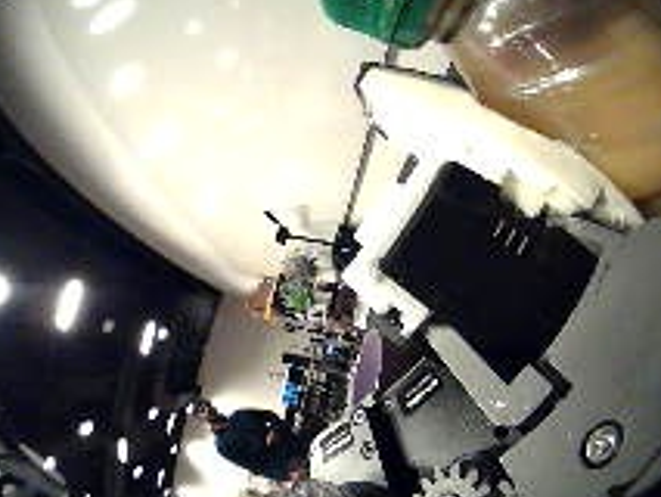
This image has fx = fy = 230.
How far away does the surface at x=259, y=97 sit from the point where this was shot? 655mm
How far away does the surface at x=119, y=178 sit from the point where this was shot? 1452mm
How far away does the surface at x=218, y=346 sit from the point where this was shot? 6027mm
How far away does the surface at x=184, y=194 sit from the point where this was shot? 1439mm
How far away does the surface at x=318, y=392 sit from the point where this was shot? 5122mm
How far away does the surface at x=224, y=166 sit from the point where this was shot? 1050mm
